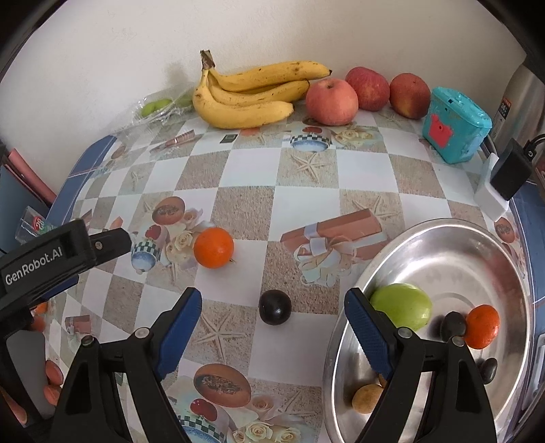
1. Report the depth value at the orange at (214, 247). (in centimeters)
16.7 cm
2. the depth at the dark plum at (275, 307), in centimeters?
14.0 cm
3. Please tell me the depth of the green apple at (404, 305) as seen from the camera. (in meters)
0.114 m
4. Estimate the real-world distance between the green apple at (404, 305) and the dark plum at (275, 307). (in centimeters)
9.0 cm
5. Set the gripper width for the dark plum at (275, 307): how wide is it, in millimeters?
24 mm
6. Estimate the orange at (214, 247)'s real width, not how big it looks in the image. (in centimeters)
3.6 cm
